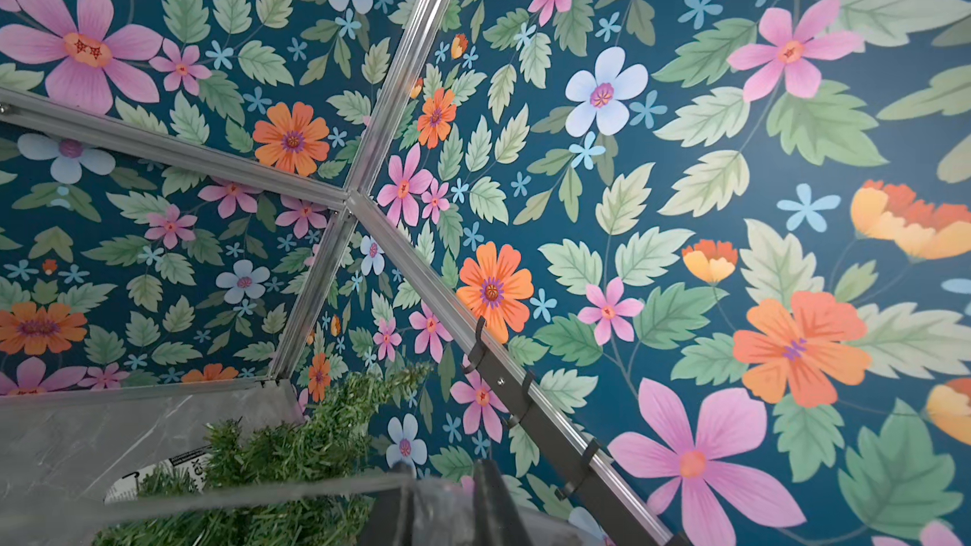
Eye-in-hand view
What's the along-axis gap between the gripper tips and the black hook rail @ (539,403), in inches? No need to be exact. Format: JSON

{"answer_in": 9}

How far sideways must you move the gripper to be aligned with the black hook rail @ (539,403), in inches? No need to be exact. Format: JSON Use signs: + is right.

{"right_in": 4}

